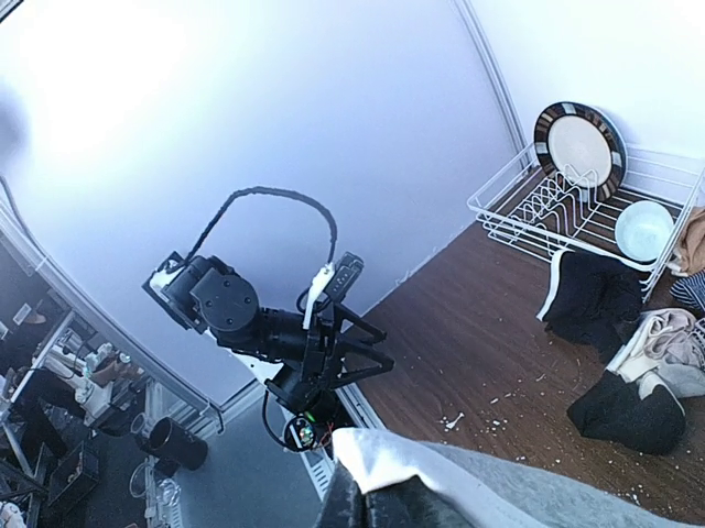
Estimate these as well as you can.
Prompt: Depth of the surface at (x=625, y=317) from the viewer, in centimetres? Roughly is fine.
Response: The depth is 40 centimetres.

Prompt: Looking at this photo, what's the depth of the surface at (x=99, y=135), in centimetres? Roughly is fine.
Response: The depth is 51 centimetres.

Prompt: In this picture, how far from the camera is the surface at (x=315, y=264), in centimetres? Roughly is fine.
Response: 75 centimetres from the camera.

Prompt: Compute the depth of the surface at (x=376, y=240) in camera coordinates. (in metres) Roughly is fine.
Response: Estimated at 0.78 metres.

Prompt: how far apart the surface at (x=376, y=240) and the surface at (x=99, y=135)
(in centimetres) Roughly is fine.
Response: My estimate is 57 centimetres.

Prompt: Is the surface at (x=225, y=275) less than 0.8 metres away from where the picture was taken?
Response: yes

